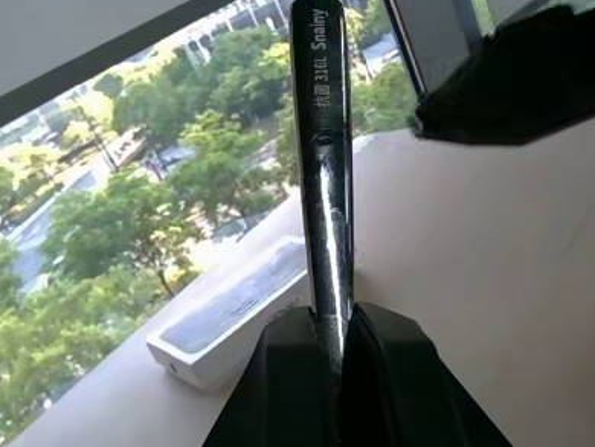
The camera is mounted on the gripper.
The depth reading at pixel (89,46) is 22.5 inches.
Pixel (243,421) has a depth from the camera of 2.7 inches.
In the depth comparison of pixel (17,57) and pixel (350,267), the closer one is pixel (350,267).
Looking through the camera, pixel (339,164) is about 4.3 inches away.
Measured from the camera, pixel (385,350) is 3.0 inches away.
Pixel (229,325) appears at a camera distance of 19.0 inches.
